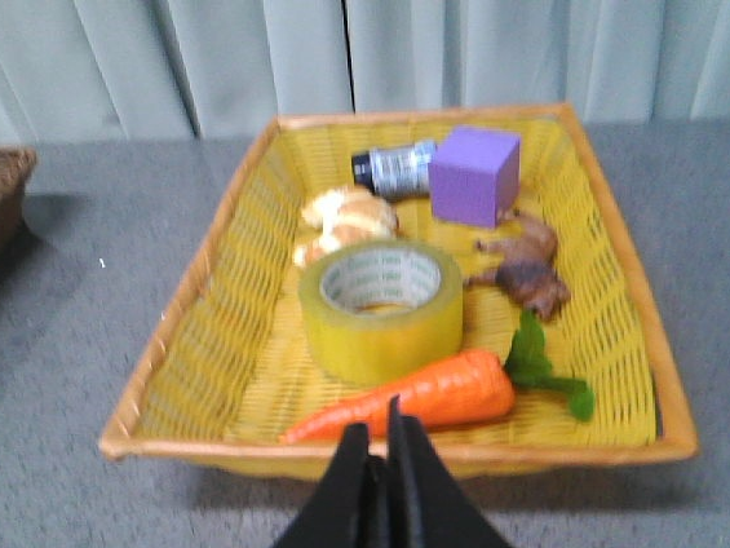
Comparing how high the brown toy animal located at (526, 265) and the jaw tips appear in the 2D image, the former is higher.
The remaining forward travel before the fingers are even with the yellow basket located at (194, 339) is 26.7 cm.
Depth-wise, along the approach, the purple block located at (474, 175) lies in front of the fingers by 41.1 cm.
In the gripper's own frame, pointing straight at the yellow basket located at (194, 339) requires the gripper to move down.
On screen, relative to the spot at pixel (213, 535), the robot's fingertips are higher.
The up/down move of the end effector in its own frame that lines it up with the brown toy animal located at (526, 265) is 6.8 cm down.
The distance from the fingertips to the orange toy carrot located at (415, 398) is 24.7 cm.
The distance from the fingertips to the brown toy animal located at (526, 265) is 35.7 cm.
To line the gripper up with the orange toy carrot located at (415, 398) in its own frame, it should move 2.0 cm right and 11.1 cm down.
